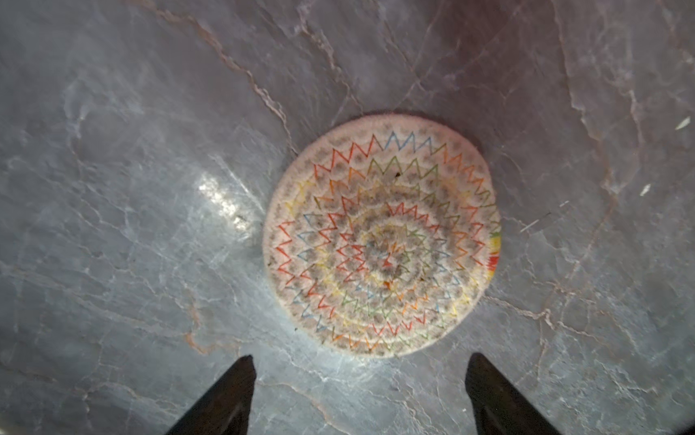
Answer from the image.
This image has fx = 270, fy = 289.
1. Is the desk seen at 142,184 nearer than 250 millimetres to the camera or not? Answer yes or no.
Yes
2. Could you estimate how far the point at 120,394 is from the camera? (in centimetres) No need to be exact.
Close to 14 centimetres.
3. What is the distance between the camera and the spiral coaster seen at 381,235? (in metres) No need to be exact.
Approximately 0.12 metres.
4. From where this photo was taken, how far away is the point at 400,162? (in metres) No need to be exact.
0.11 metres, roughly.
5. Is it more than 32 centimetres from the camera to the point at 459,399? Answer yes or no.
No
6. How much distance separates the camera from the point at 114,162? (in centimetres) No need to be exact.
About 11 centimetres.
